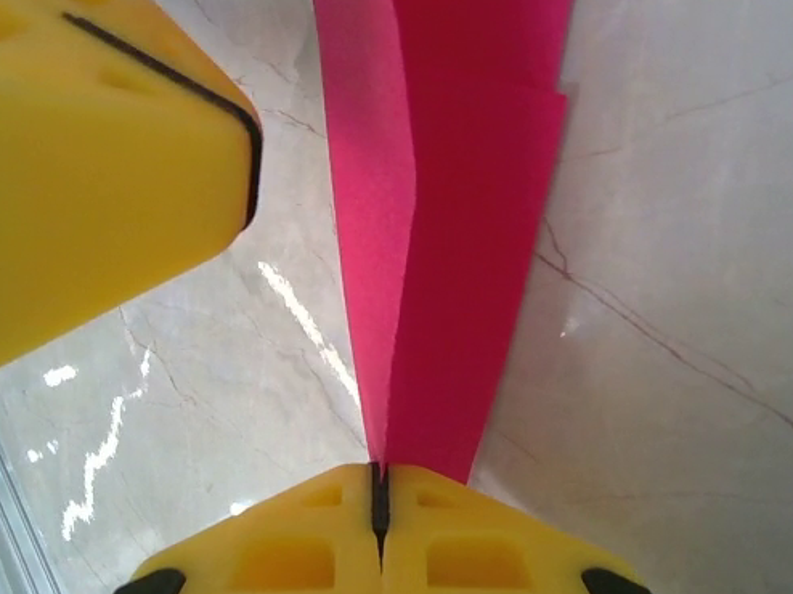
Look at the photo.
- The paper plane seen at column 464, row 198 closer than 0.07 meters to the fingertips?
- yep
